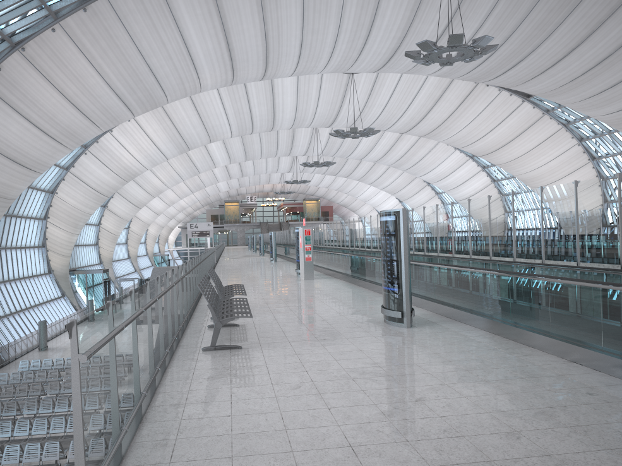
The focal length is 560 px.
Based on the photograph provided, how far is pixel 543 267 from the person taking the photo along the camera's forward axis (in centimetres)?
915

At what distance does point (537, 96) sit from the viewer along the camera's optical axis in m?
45.5

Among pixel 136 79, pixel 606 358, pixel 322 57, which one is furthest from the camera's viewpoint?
pixel 322 57

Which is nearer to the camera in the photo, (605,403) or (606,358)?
(605,403)

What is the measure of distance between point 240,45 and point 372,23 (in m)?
7.00

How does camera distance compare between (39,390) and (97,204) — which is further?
(97,204)

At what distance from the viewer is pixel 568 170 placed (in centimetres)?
5154

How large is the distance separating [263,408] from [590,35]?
3234 cm

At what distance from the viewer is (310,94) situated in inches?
1814

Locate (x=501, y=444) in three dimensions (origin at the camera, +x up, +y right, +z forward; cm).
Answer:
(-147, 132, 389)

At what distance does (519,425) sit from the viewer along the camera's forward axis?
4257 millimetres

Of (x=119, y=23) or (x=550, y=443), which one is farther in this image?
(x=119, y=23)

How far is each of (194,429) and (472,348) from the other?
3981mm

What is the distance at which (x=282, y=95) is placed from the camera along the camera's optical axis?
4562 cm

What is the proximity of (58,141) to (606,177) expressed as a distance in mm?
28553

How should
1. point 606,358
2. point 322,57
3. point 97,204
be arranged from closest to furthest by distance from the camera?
point 606,358 → point 322,57 → point 97,204

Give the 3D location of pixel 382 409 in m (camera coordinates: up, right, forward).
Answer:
(-1.50, 0.61, 4.75)

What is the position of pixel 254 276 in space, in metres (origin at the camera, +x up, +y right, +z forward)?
(-1.72, -2.23, 21.90)

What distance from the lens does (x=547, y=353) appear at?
6677 millimetres

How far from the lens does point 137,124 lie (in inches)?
1715

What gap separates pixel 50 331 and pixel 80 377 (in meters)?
40.3

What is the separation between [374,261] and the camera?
48.8 ft

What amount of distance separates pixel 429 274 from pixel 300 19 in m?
21.1
